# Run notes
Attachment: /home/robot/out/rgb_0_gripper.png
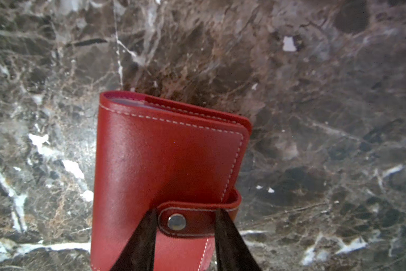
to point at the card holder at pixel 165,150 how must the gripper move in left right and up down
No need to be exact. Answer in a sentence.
In the wrist camera view, aligning the jaws with the card holder at pixel 165,150 takes a move of 1 centimetre to the left and 4 centimetres up.
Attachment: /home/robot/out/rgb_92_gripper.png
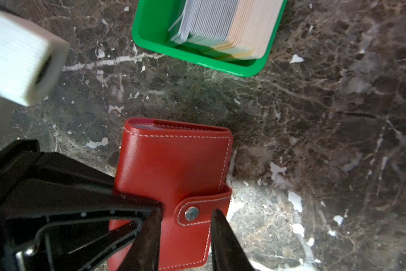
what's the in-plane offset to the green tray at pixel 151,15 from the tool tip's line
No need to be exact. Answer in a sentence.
Getting the TCP in line with the green tray at pixel 151,15 takes 2 centimetres to the left and 9 centimetres up.
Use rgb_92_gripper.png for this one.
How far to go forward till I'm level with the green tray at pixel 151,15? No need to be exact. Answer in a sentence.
The forward distance from the fingertips along the tool axis to the green tray at pixel 151,15 is 9 centimetres.
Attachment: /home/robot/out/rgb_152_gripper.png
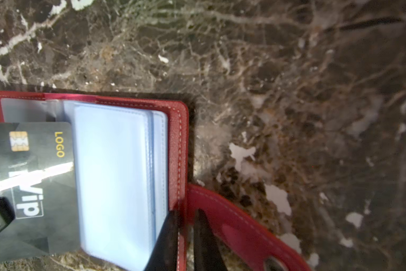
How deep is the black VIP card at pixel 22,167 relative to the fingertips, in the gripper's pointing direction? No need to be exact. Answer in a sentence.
Along the gripper's pointing direction, the black VIP card at pixel 22,167 lies ahead of the fingertips by 2 centimetres.
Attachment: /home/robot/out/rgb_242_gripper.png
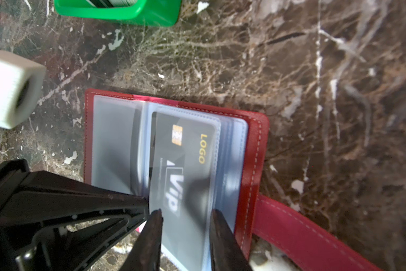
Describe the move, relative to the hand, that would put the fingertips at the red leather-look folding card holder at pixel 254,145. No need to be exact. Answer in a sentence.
Seen from the gripper's frame, the fingertips reach the red leather-look folding card holder at pixel 254,145 by moving 4 centimetres to the right, 3 centimetres up and 1 centimetre forward.
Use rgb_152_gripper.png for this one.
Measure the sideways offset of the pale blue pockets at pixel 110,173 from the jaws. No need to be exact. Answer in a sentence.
The lateral move that lines the hand up with the pale blue pockets at pixel 110,173 is 4 centimetres to the left.
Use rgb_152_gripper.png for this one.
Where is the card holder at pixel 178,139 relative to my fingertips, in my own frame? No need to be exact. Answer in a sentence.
To land the fingertips on the card holder at pixel 178,139, translate the gripper 0 centimetres to the left, 4 centimetres up and 1 centimetre forward.
